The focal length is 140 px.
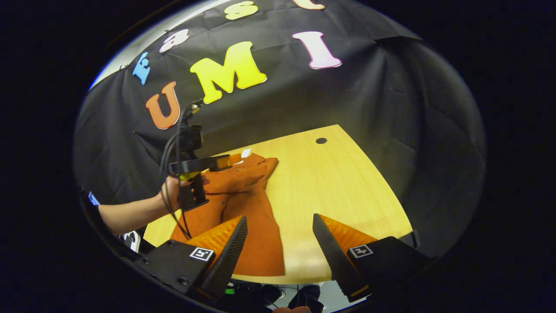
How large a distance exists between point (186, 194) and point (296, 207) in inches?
11.59

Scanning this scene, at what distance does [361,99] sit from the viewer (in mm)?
634

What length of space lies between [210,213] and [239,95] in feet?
2.02

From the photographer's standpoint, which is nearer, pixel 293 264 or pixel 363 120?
pixel 293 264

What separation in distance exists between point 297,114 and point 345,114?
0.28 metres

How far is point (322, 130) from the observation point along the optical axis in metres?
0.74

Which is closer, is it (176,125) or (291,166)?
(291,166)

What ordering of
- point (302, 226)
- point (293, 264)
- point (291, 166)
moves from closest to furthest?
1. point (293, 264)
2. point (302, 226)
3. point (291, 166)

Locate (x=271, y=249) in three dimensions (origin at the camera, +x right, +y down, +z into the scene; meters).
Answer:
(-0.017, 0.256, 0.286)

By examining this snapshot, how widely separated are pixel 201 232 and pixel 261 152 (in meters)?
0.50

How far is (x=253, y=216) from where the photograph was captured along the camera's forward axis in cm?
38.8

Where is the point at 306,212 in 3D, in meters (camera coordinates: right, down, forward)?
(0.079, 0.166, 0.361)

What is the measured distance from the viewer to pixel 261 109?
0.67 m

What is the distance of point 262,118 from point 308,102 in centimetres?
25.8

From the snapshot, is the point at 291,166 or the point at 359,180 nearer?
the point at 359,180

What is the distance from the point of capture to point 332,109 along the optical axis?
0.68 meters

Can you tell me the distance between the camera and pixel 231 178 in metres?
0.55

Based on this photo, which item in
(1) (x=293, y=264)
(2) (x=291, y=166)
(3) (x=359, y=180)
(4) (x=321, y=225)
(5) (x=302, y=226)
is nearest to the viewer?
(4) (x=321, y=225)

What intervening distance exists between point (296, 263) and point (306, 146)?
541 millimetres

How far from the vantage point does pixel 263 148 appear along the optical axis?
737 millimetres

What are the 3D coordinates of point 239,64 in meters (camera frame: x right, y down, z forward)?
(-0.188, -0.527, 0.510)

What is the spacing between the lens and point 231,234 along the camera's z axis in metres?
0.10

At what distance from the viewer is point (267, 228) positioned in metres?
0.34
